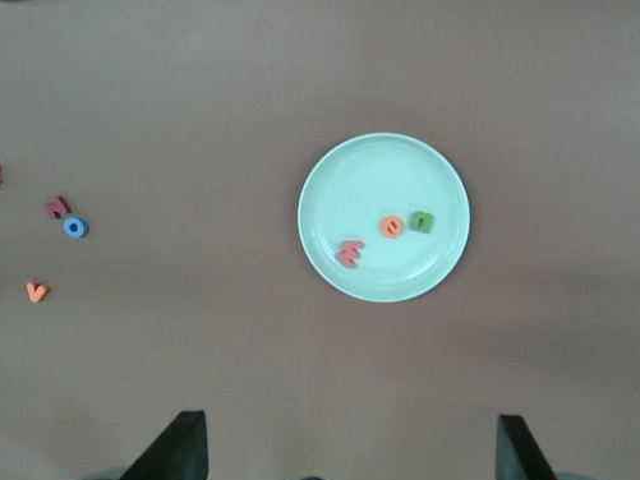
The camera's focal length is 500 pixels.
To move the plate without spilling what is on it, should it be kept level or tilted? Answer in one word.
Level
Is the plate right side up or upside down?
Right side up
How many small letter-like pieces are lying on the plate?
There are three pieces on the plate.
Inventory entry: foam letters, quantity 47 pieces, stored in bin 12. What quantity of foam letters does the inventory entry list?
47 pieces
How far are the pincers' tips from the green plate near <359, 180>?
43.9 cm, roughly.
